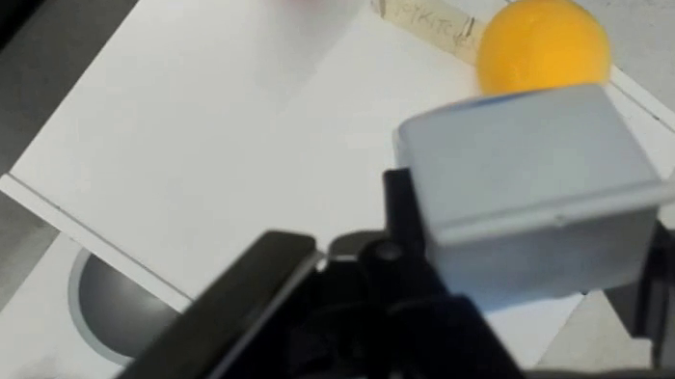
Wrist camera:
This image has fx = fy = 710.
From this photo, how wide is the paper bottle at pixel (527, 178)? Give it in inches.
Around 1.8 in, I'd say.
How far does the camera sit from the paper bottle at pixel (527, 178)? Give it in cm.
Maybe 13.8 cm.
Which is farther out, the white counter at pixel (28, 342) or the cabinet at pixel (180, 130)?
The white counter sits farther back.
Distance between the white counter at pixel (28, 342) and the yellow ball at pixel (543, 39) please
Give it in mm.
Straight line: 659 mm.
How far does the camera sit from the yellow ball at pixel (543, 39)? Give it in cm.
Approximately 34.3 cm.
